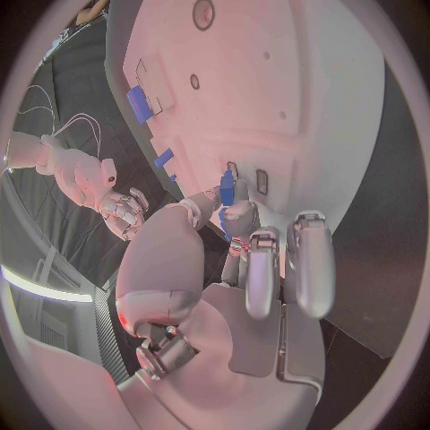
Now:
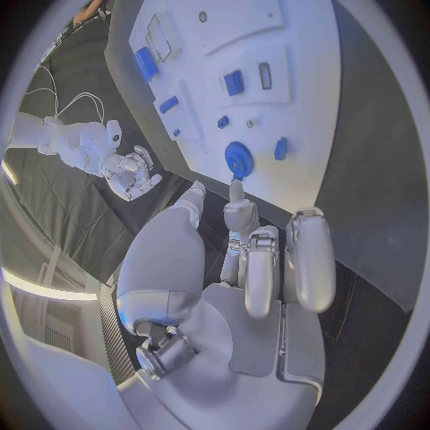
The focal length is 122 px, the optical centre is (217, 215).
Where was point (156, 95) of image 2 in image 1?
[153, 134]
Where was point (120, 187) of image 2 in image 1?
[117, 228]
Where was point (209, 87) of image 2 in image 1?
[204, 158]
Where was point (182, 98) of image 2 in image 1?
[178, 155]
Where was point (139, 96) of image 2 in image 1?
[137, 123]
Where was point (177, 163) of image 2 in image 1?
[175, 192]
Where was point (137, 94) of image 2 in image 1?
[136, 120]
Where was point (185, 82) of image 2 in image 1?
[181, 140]
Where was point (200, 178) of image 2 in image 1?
hidden
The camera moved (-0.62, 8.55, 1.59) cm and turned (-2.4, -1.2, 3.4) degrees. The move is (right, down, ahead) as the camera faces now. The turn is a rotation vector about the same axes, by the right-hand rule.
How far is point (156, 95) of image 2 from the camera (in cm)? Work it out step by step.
In image 1: (153, 134)
Lens distortion: too large to triangulate
Depth ≈ 23.5 cm
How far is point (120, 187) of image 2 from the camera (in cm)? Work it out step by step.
In image 1: (117, 228)
Lens distortion: too large to triangulate
Depth ≈ 23.0 cm
